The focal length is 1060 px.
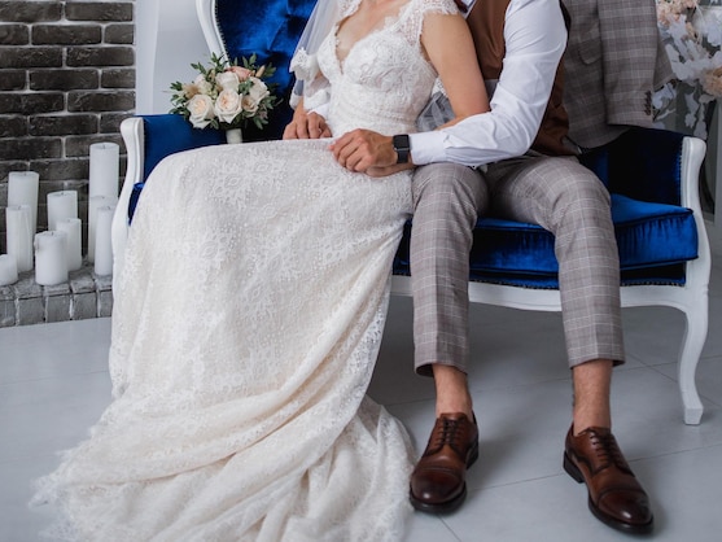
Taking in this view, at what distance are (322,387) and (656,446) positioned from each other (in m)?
0.76

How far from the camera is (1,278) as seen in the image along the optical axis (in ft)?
10.7

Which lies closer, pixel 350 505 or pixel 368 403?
pixel 350 505

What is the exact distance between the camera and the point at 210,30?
3.20m

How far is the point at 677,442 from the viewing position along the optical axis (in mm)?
2391

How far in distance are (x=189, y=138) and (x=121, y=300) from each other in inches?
26.4

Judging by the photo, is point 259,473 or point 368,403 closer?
point 259,473

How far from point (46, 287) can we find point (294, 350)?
1.29 meters

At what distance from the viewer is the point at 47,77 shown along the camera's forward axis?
371 centimetres

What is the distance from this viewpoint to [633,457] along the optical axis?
2.31m

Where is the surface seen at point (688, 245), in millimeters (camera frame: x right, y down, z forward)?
(739, -57, 2403)

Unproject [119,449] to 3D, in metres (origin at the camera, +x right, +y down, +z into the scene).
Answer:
(-0.48, 0.36, 2.13)

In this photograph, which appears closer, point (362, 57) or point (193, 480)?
point (193, 480)

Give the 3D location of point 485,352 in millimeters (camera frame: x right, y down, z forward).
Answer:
(352, 229, 3009)

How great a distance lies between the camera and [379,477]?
209 cm

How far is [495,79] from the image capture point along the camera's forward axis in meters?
2.49

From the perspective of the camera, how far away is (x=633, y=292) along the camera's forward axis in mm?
2447

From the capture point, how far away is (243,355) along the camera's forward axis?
2240mm

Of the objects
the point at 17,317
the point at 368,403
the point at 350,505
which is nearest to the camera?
the point at 350,505

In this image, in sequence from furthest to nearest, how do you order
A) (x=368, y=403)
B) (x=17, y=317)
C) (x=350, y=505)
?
(x=17, y=317) → (x=368, y=403) → (x=350, y=505)

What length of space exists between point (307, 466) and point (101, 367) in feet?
3.27

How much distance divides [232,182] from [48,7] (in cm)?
173

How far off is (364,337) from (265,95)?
984mm
